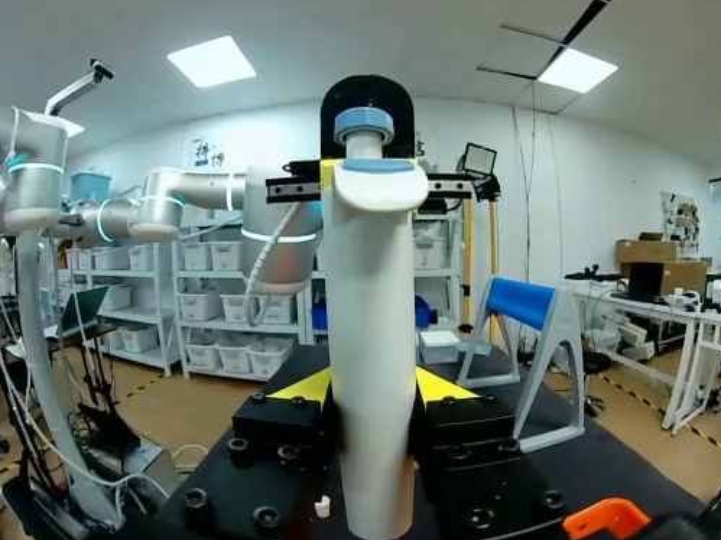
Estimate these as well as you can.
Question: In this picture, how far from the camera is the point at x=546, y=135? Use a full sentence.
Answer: The range from the camera to the point at x=546, y=135 is 2.57 meters.

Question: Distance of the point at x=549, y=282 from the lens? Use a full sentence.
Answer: The range from the camera to the point at x=549, y=282 is 2.63 meters.

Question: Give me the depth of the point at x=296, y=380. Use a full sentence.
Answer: The point at x=296, y=380 appears at a camera distance of 0.75 meters.

